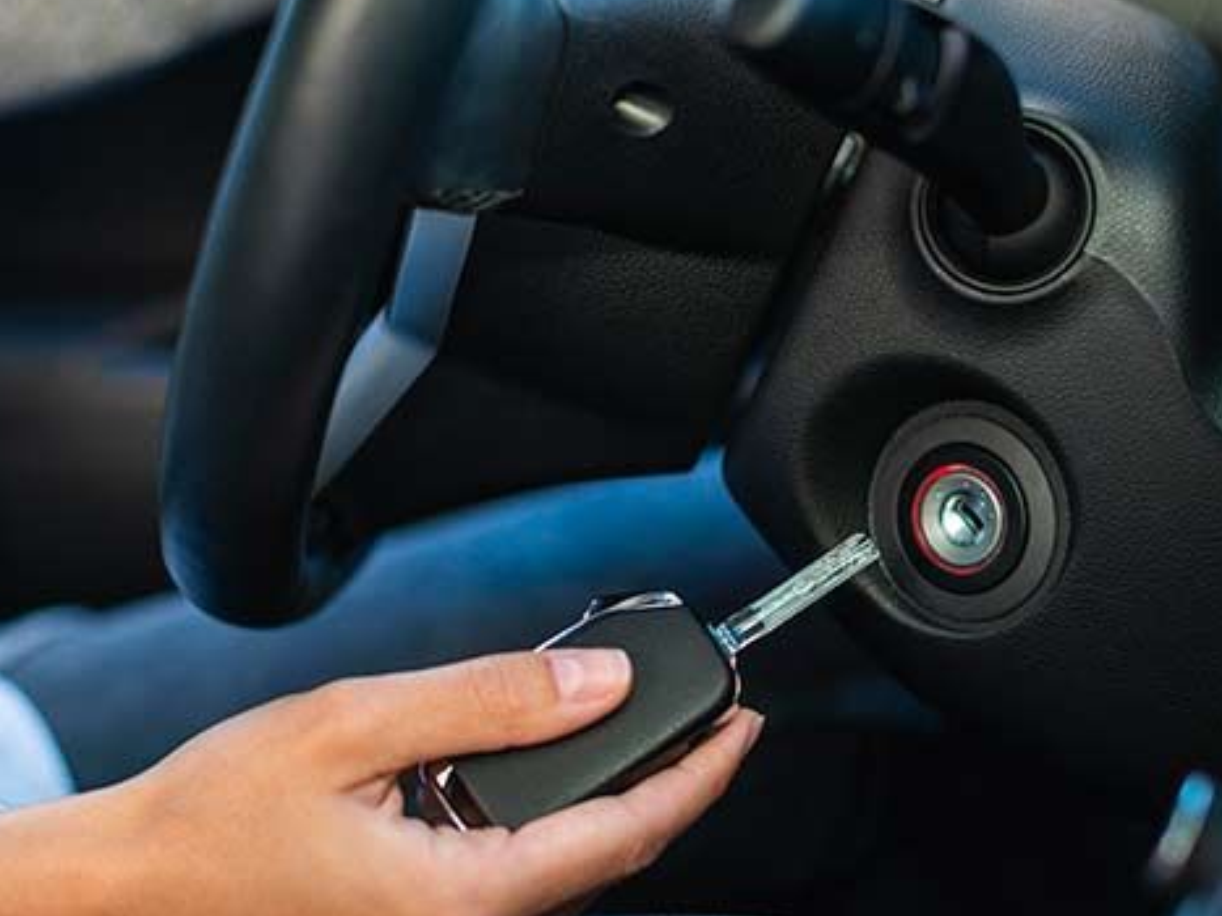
(1) Any idea how wide the car key is? No need to be exact.
Solution: 0.04 m.
(2) Tell me the distance between the turn signal lever at x=914, y=105 and the car key at x=650, y=710. No need to be exact.
Solution: 0.16 m.
(3) Estimate how far from the lens the turn signal lever is. No need to be exact.
Solution: 0.69 m.
(4) Find the distance between the car key and the camera. No need to be exact.
Solution: 0.75 m.
